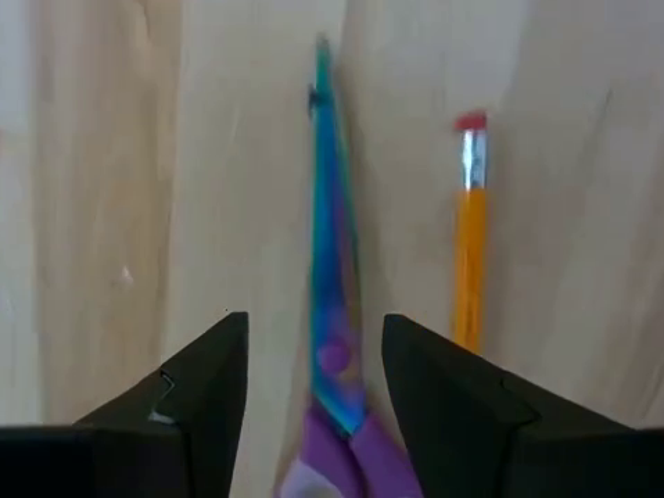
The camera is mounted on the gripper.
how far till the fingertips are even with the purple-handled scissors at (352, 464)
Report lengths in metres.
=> About 0.023 m
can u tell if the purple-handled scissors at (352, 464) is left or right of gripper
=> Right
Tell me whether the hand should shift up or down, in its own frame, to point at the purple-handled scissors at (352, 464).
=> Down
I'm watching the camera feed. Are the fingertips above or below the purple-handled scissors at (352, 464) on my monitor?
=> Above
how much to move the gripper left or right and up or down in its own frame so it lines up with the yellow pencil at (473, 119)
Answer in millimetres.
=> 47 mm to the right / 48 mm up
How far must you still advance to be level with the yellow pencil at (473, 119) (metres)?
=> About 0.039 m
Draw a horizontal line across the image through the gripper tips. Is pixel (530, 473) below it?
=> Yes
